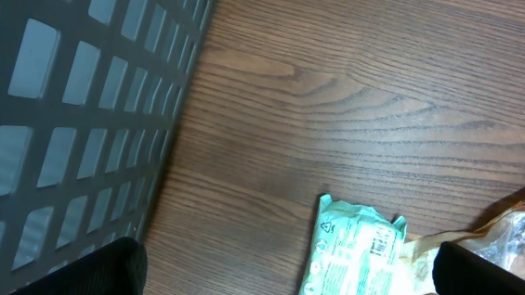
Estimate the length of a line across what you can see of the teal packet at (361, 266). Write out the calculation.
Real size ≈ 7.1 cm
Endpoints: (310, 254), (391, 274)
Size in pixels = √((391 − 310)² + (274 − 254)²) = 83 px
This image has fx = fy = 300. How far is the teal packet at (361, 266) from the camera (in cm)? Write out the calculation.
Distance from the camera = focal length × real size ÷ size in pixels = 300 × 7.1 ÷ 83 = 25.7 cm
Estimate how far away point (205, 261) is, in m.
0.291
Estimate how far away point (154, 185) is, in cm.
27.4
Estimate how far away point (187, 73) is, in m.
0.262
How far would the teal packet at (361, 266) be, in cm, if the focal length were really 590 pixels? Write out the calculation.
Distance from the camera = focal length × real size ÷ size in pixels = 590 × 7.1 ÷ 83 = 50.5 cm
